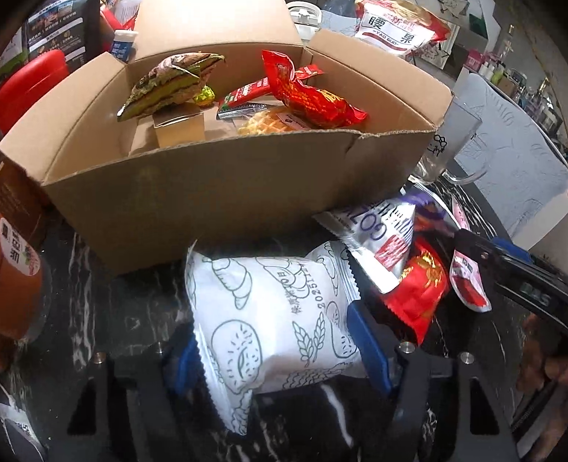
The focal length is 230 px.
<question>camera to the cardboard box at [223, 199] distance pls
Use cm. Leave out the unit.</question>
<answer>10</answer>
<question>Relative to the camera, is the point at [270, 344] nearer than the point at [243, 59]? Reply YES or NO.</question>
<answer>YES</answer>
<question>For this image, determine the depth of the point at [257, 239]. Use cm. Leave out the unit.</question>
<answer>15</answer>
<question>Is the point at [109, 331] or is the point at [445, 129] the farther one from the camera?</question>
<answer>point at [445, 129]</answer>
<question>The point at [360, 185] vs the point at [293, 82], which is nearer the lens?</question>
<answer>point at [360, 185]</answer>
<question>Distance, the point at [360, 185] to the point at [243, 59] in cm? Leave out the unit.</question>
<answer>24</answer>
